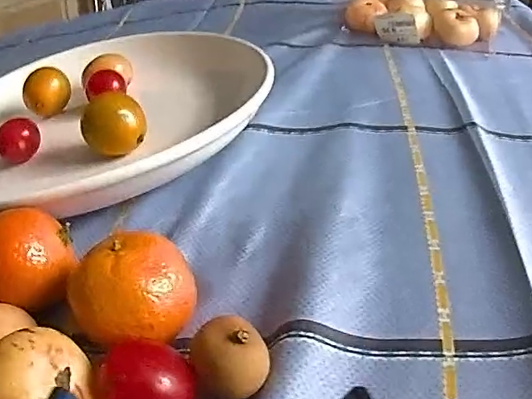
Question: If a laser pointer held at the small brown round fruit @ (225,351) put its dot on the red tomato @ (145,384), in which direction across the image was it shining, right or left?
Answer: left

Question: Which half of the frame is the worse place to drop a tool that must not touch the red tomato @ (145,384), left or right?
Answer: left

